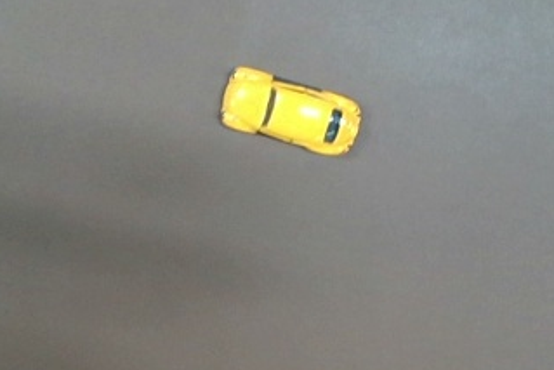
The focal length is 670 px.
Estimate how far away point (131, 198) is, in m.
0.55
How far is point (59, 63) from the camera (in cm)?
53.2
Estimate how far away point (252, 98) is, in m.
0.50
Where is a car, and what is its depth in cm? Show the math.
Position in the image: (292, 113)
Edge pixels: (225, 93), (358, 132)
Size in the image = √((358 − 225)² + (132 − 93)²) = 139 px
Physical size ≈ 10.5 cm
Distance from the camera = focal length × physical size / size in the image = 670 × 10.5 / 139 = 50.6 cm
